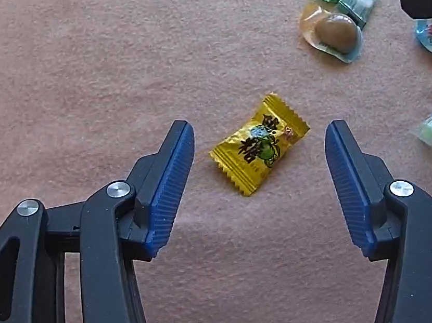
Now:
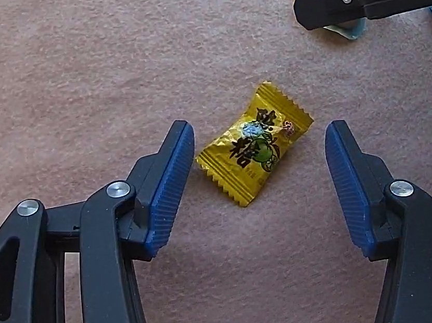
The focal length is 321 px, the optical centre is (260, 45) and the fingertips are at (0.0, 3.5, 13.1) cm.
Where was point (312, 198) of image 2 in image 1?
[304, 193]
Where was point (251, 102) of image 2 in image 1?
[258, 109]
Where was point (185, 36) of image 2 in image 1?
[204, 49]
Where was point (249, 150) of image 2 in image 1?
[255, 149]
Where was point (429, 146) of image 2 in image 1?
[407, 159]
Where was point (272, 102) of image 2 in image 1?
[276, 110]
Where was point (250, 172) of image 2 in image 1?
[254, 166]
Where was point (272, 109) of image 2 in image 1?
[276, 116]
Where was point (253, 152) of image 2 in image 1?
[258, 150]
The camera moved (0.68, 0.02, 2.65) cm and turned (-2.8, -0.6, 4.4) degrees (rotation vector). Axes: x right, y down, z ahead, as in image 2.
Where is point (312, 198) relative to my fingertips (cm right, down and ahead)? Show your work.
In image 1: (304, 193)
Lens distortion: noticeable, but triangulation still works here
Corrected for the turn = (304, 193) rotated by (2.8, 0.6, -4.4) degrees = (317, 171)
Parallax in y = 171 - 198 = -27 px
Pixels from centre = 171 - 45 = 126 px
Depth = (focal length * move down - pixels from centre * move ahead) / parallax = (321 * 0.02 - 126 * 2.65) / (-27) = (6.42 - 333.9) / (-27) = -327.48 / (-27) = 12.1 cm
Right of the camera ~ 2.2 cm
Down from the camera ~ 6.4 cm
From the fingertips = (right, down, depth) - fingertips = (2.2, 6.4, 12.1) - (0.0, 3.5, 13.1) = (2.2, 2.9, -1.0) cm
Between the fingers? no
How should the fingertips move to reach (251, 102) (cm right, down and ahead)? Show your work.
In image 1: (258, 109)
Lens distortion: small
Corrected for the turn = (258, 109) rotated by (2.8, 0.6, -4.4) degrees = (266, 93)
Parallax in x = 266 - 251 = 15 px
Pixels from centre = 266 - 260 = 6 px
Depth = (focal length * move right - pixels from centre * move ahead) / parallax = (321 * 0.68 - 6 * 2.65) / 15 = (218.28 - 15.9) / 15 = 202.38 / 15 = 13.5 cm
Right of the camera = (x - centre x) * depth / focal length = (251 - 260) * 13.5 / 321 = -0.4 cm
Down from the camera = (y - centre y) * depth / focal length = (102 - 45) * 13.5 / 321 = 2.4 cm
From the fingertips = (right, down, depth) - fingertips = (-0.4, 2.4, 13.5) - (0.0, 3.5, 13.1) = (-0.4, -1.1, 0.4) cm
Between the fingers? maybe
